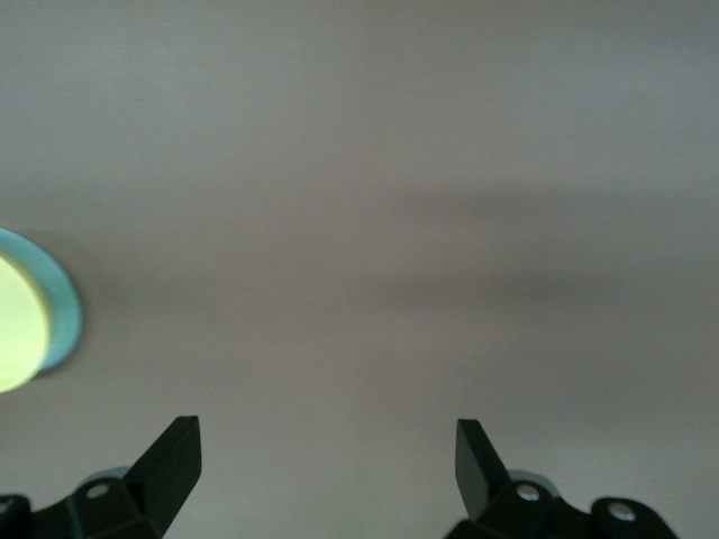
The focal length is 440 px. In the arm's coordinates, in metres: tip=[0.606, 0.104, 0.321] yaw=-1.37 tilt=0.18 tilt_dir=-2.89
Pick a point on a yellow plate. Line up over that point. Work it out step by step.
Yellow plate: pixel (24, 311)
Where the gripper would land: (346, 239)
Error right in the picture ≈ -0.326 m
Error up in the picture ≈ -0.059 m
Picture right, in the arm's axes = (cos(yaw), sin(yaw)) = (cos(-1.37), sin(-1.37)) = (0.199, -0.980)
Picture up, in the arm's axes = (-sin(yaw), cos(yaw)) = (0.980, 0.199)
Move = error right × picture right + error up × picture up = -0.326 × (0.199, -0.980) + (-0.059) × (0.980, 0.199) = (-0.123, 0.308) m
Target = tip + move = (0.606, 0.104) + (-0.123, 0.308) = (0.483, 0.412) m
Distance to move = √((-0.123)² + 0.308²) = 0.332 m
Lined up to begin with (within 0.02 m)? 0.332 ≥ 0.02, so no
